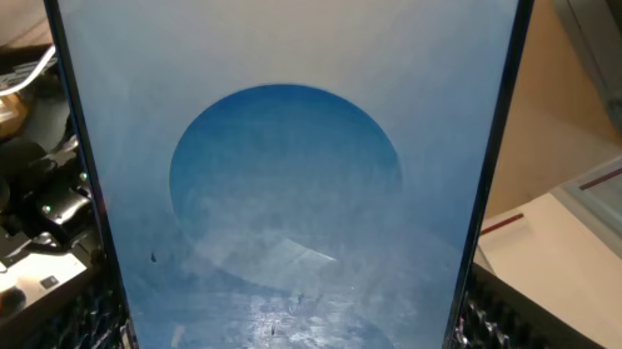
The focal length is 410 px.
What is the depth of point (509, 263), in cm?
260.8
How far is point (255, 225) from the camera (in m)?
0.082
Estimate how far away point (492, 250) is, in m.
2.742
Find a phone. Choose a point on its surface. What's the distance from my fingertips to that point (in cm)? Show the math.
Where the fingertips would meet: pixel (285, 281), depth ≈ 9.5 cm
Phone: pixel (290, 43), depth ≈ 6.8 cm
Forward = object depth − fingertip depth = 6.8 − 9.5 = -2.7 cm
Right of the fingertips ≈ 0.1 cm
Down from the fingertips ≈ -5.0 cm
Distance = √(forward² + right² + down²) = √((-2.7)² + 0.1² + (-5.0)²) = 5.7 cm
